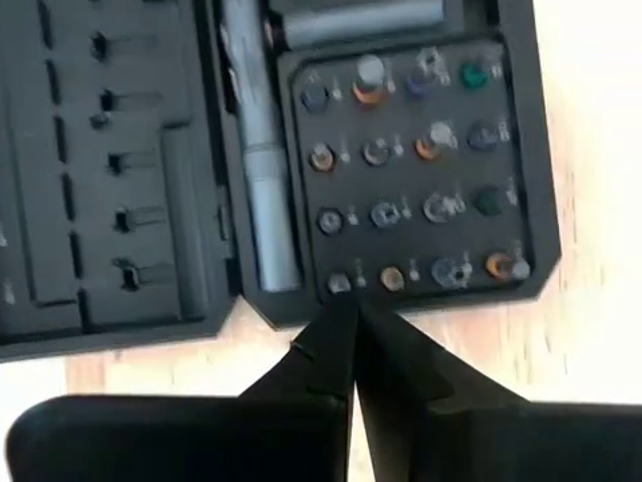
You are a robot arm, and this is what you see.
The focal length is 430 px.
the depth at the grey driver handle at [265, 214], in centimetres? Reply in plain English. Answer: The grey driver handle at [265, 214] lies at roughly 12.3cm from the camera.
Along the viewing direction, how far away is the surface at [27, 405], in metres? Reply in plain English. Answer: Measured from the camera, the surface at [27, 405] is 0.142m away.
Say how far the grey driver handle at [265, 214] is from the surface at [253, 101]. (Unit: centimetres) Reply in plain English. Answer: The direct distance between the grey driver handle at [265, 214] and the surface at [253, 101] works out to 3.2cm.
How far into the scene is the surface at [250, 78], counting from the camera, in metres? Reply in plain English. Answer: The distance from the camera to the surface at [250, 78] is 0.122m.
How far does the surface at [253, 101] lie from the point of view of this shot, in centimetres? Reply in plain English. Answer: Looking through the camera, the surface at [253, 101] is about 12.2cm away.
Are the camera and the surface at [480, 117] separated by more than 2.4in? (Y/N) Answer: Y
